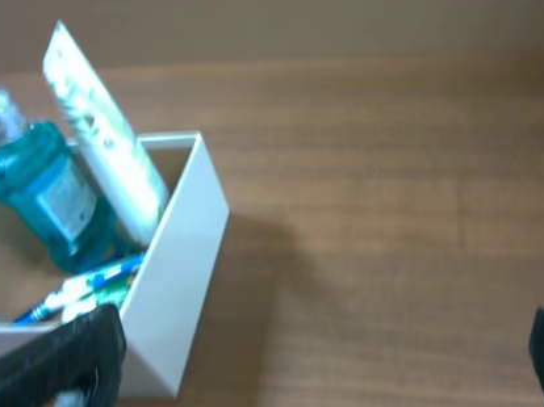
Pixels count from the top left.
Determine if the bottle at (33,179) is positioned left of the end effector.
yes

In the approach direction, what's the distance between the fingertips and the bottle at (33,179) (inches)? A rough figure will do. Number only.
9

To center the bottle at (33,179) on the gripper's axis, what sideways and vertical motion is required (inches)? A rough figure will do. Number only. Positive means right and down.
[-9, 3]

